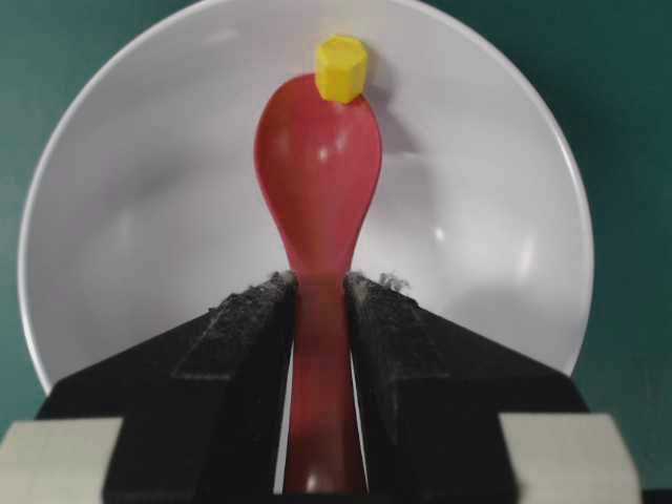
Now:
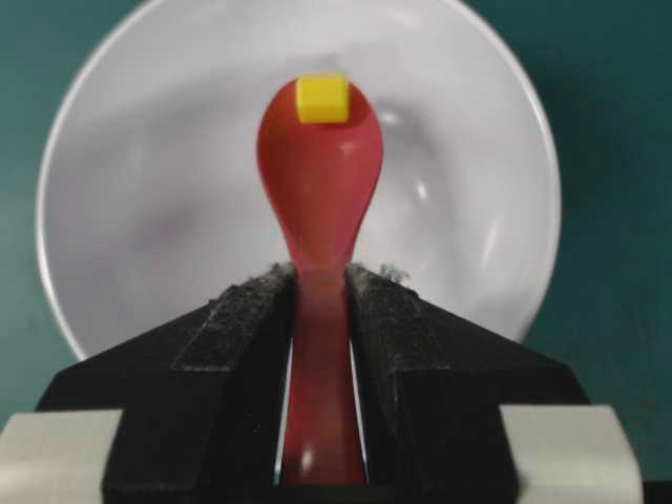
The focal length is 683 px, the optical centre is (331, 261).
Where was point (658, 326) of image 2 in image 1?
[661, 380]
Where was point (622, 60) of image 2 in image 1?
[647, 97]
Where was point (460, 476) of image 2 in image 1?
on the gripper
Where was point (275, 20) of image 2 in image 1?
[280, 63]
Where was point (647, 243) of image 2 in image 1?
[657, 295]
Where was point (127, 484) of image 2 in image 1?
on the gripper
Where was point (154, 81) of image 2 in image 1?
[145, 127]
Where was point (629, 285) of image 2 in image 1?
[635, 338]
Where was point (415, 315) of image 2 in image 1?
on the gripper
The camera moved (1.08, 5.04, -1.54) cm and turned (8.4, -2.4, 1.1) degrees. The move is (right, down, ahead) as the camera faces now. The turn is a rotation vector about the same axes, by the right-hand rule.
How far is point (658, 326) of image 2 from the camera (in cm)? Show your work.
In image 1: (661, 380)
Lens distortion: small
Corrected for the turn = (661, 380) rotated by (-8.4, 2.4, -1.1) degrees = (714, 483)
Disparity in y = 483 - 326 = 157 px
Pixels from centre = 483 - 261 = 222 px
Depth = (focal length × move down - pixels from centre × move ahead) / disparity = (683 × 5.04 - 222 × (-1.54)) / 157 = (3442.32 - (-341.88)) / 157 = 3784.2 / 157 = 24.1 cm
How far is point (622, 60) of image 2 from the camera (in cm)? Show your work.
In image 1: (647, 97)
Lens distortion: small
Corrected for the turn = (647, 97) rotated by (-8.4, 2.4, -1.1) degrees = (672, 192)
Disparity in y = 192 - 60 = 132 px
Pixels from centre = 192 - 261 = -69 px
Depth = (focal length × move down - pixels from centre × move ahead) / disparity = (683 × 5.04 - (-69) × (-1.54)) / 132 = (3442.32 - 106.26) / 132 = 3336.06 / 132 = 25.3 cm
